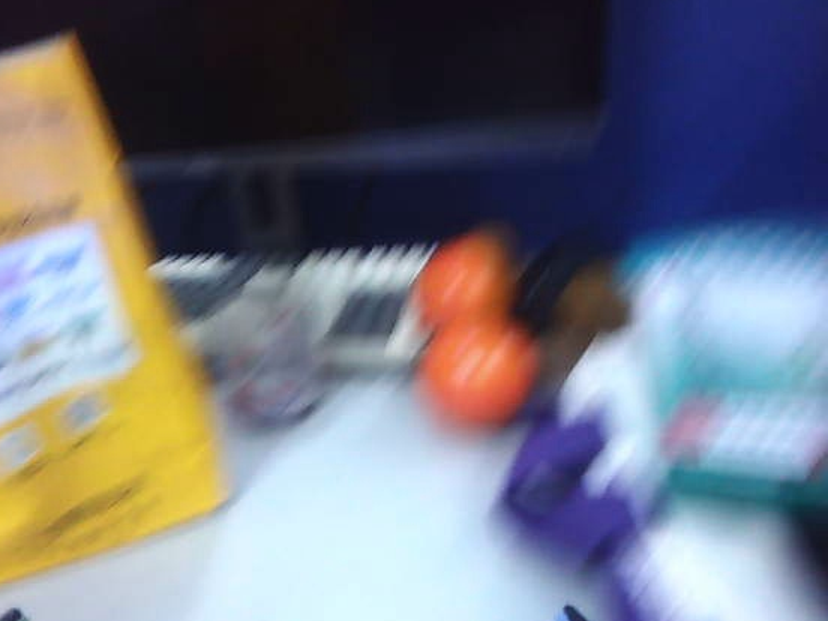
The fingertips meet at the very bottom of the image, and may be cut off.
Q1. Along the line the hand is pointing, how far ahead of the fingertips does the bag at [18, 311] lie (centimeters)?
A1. 24.0

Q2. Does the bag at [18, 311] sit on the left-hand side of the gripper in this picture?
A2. yes

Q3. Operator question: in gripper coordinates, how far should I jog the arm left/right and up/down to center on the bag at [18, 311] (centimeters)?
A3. 16.7 to the left / 8.1 down

